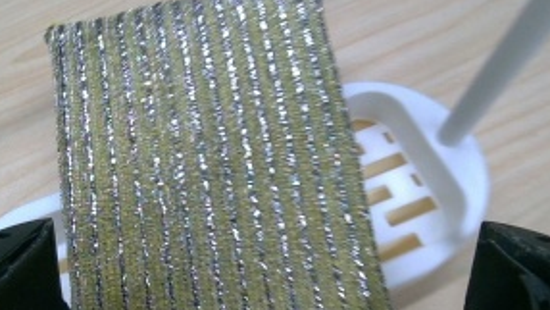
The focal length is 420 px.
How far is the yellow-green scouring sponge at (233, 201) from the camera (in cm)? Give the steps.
Physical size ≈ 8.2 cm
Edge pixels: (66, 229), (362, 180)
Size in the image = √((362 − 66)² + (229 − 180)²) = 300 px
Depth = focal length × physical size ÷ size in the image = 420 × 8.2 ÷ 300 = 11.5 cm
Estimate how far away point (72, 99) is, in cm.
12.8
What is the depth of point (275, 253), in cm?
11.0
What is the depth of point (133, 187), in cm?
11.8
